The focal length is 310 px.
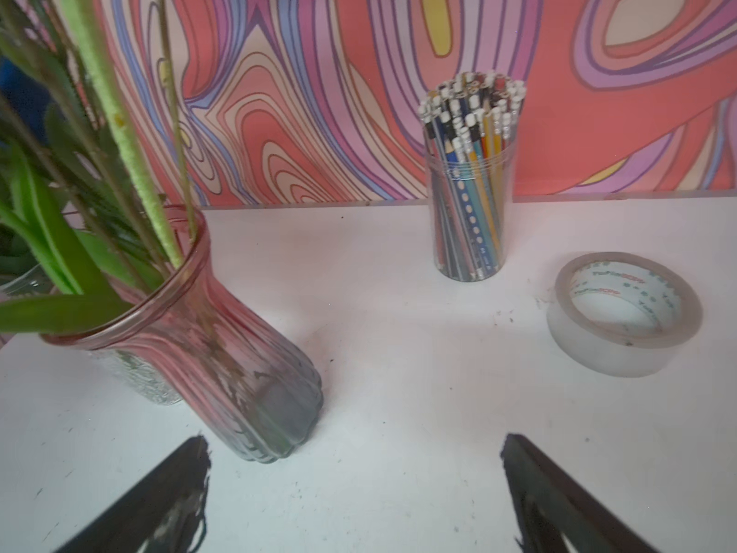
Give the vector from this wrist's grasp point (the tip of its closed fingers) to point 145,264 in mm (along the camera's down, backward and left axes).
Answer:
(-58, -88, 133)

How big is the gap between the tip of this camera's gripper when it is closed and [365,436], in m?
0.220

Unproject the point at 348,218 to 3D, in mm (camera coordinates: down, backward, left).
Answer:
(-91, -515, 34)

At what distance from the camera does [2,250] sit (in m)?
0.225

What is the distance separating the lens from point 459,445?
0.273 metres

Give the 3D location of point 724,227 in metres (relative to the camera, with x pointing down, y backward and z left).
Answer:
(-0.049, -0.347, -0.382)

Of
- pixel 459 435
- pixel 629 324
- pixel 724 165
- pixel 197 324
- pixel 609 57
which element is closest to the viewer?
pixel 197 324

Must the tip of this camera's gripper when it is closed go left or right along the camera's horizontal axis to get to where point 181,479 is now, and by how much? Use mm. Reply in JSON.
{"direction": "left", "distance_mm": 46}

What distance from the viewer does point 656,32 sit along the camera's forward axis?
31.9 centimetres

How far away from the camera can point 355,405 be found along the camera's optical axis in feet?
1.038

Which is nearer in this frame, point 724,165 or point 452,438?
point 452,438

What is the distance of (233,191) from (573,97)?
0.597 metres

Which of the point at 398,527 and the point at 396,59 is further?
the point at 396,59

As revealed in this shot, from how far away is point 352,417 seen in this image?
30.9cm

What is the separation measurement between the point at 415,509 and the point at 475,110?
304mm

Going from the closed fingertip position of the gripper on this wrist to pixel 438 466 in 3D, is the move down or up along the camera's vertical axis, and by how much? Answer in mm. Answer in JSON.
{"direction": "down", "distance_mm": 101}

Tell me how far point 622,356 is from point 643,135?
27.6 cm

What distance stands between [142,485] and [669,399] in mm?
356

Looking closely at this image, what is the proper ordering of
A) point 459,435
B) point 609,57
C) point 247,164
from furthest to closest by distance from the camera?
point 247,164 > point 609,57 > point 459,435

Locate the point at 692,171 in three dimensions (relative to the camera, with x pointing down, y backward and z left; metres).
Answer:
(-0.118, -0.387, -0.389)

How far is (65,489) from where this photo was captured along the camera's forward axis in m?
0.331

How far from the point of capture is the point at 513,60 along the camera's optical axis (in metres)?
0.364

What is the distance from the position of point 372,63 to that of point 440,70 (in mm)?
87

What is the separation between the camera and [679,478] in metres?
0.231

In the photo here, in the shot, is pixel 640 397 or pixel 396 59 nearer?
pixel 640 397

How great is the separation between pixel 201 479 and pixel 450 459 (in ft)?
0.765

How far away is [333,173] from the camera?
54.0 cm
